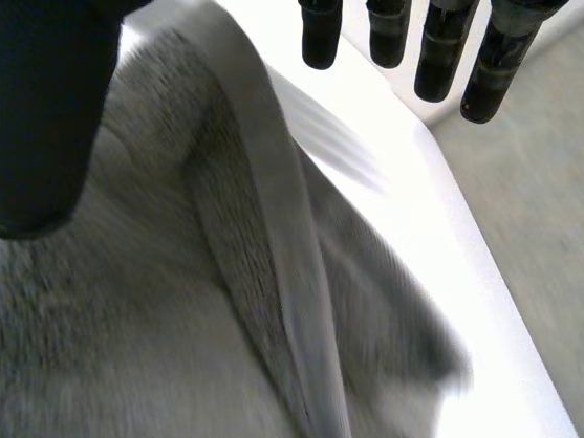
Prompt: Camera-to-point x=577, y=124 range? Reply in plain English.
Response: Point x=577, y=124 sits 65 cm from the camera.

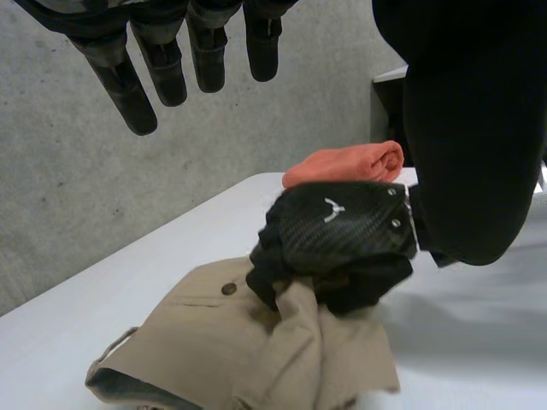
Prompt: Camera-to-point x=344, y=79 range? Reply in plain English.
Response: Point x=344, y=79 sits 144 cm from the camera.

